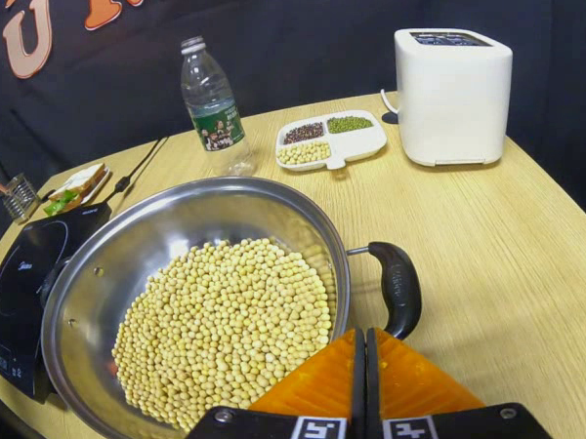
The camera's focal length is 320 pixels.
dist the white toaster at (x=452, y=95) to the pale wood bench at (x=518, y=269) - 20.3 centimetres
the steel pot at (x=127, y=248) vs the pale wood bench at (x=518, y=269) closest - the pale wood bench
the spot at (x=576, y=66) vs the spot at (x=242, y=350) depth delta - 17.0 centimetres
the steel pot at (x=127, y=248) to the spot at (x=125, y=194) dist - 26.8 centimetres
lens-to-spot at (x=519, y=139) distance - 61.8 centimetres
camera-to-white toaster at (x=452, y=95) distance - 25.9 centimetres
